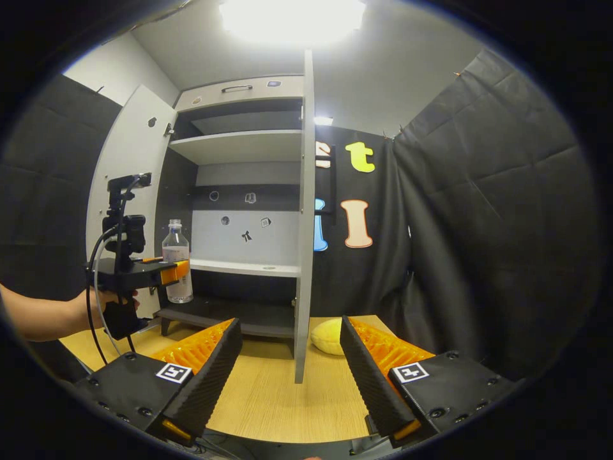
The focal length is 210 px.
From where the picture was taken, the point at column 318, row 276 is about 104.3 cm away.
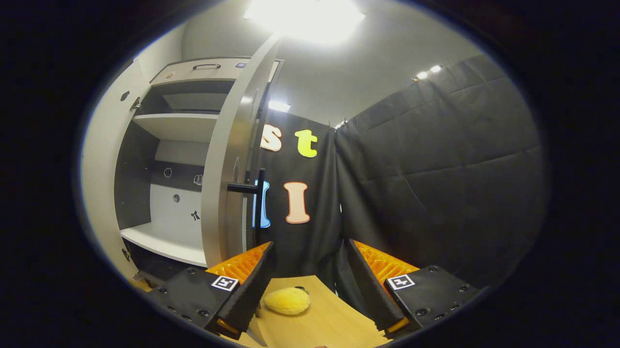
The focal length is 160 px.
From where the picture was taken, the point at column 318, row 145 is about 119.8 cm away.
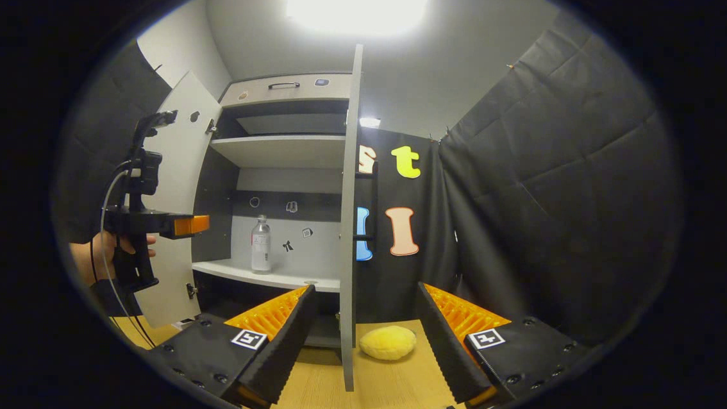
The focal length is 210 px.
From where the picture was taken, the point at column 228, row 160 is about 62.3 cm away.
